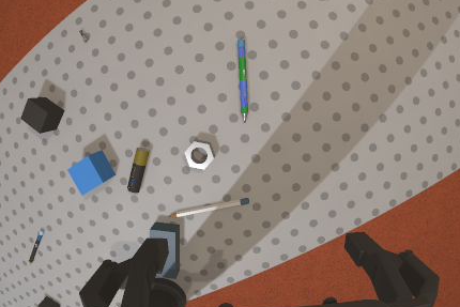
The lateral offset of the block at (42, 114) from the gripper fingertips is 31.1 centimetres left.
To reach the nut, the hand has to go left.
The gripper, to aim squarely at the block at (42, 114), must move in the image up.
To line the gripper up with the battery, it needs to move 15.4 centimetres left.
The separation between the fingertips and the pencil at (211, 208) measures 31.2 centimetres.
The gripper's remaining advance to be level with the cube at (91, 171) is 27.0 centimetres.
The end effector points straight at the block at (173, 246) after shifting 10.3 centimetres left and 15.4 centimetres down.
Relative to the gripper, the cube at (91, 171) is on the left.
